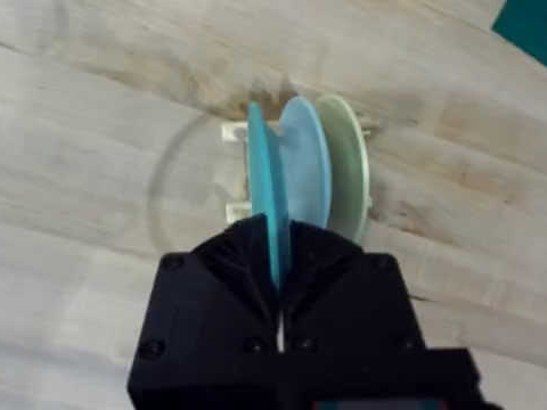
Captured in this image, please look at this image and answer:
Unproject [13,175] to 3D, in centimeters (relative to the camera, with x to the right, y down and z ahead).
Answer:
(-21.0, -2.4, 33.7)

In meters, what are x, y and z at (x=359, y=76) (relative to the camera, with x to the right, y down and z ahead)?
(0.074, -0.111, 0.359)

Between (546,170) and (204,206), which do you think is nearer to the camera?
(204,206)

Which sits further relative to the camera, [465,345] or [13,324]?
[465,345]

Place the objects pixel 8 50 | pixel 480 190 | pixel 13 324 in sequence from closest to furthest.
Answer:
pixel 8 50
pixel 13 324
pixel 480 190

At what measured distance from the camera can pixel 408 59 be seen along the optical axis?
0.36 m

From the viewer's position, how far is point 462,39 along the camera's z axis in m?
0.36

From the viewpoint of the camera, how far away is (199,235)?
364 millimetres

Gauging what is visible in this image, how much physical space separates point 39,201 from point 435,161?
13.57 inches

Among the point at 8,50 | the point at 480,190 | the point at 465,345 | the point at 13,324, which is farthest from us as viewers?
the point at 465,345

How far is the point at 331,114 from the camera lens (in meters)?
0.27

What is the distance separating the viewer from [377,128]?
0.37 meters

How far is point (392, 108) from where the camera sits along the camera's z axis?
1.205 feet

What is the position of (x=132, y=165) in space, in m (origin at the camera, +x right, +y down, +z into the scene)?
(-0.117, -0.033, 0.347)

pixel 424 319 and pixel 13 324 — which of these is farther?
pixel 424 319

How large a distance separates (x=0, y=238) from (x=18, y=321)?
0.241ft

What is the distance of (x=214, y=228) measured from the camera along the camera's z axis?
36.5 centimetres

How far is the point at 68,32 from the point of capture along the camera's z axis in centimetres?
32.4

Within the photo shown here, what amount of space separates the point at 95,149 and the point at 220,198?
0.11 m

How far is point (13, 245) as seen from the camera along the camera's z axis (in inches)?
13.59

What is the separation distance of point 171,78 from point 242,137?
0.07 m

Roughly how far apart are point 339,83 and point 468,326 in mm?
270

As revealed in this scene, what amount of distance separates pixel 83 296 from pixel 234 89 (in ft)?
0.72
